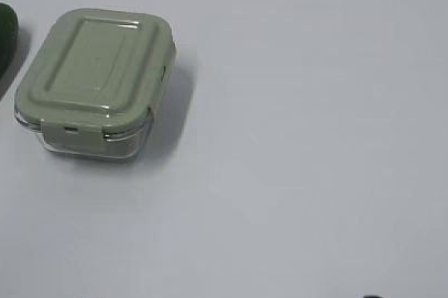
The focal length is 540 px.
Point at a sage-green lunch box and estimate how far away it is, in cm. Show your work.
Position in the image: (91, 88)
Endpoints: (33, 62), (160, 100)
Span in pixels = sqrt((160 - 33)^2 + (100 - 62)^2) = 133 px
Physical span: about 10.4 cm
Depth = focal length * physical span / span in pixels = 540 * 10.4 / 133 = 42.2 cm
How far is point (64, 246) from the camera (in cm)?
39.5
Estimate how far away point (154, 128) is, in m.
0.462
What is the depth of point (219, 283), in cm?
37.8
